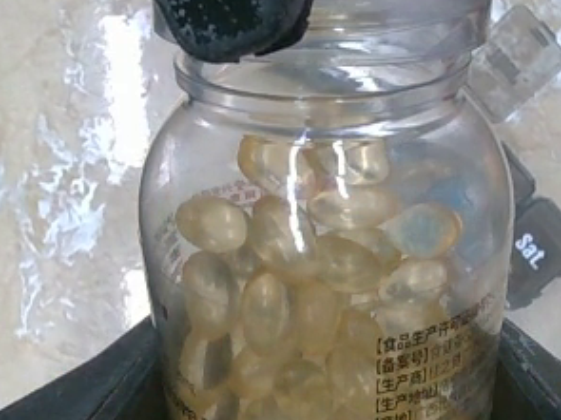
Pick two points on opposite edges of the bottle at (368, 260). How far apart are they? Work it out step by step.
True size ~ 4.8 cm
Edges: (145, 260), (508, 260)
Size in pixels = 508 - 145 = 363 px
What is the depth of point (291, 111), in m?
0.080
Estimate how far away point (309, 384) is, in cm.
9.1
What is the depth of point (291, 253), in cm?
8.5
